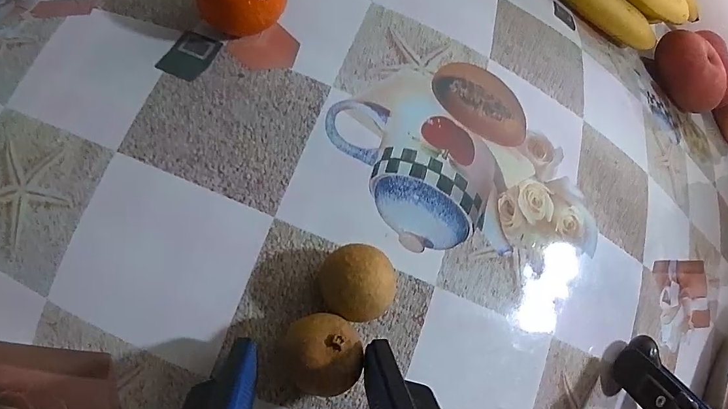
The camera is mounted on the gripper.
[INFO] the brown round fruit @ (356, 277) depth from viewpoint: 122 mm
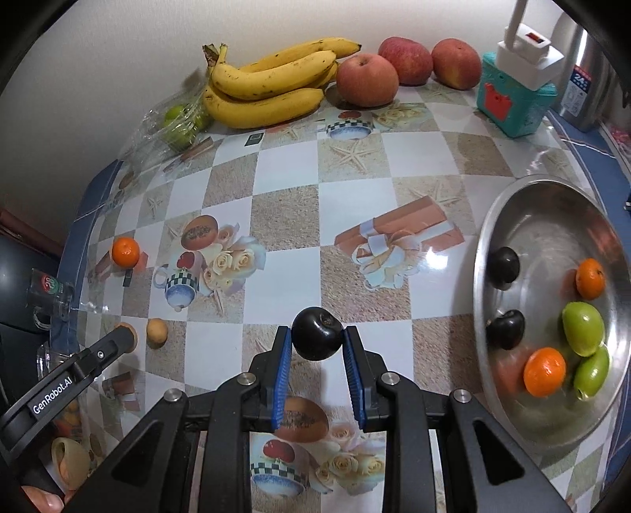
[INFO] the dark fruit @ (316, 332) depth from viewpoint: 112 mm
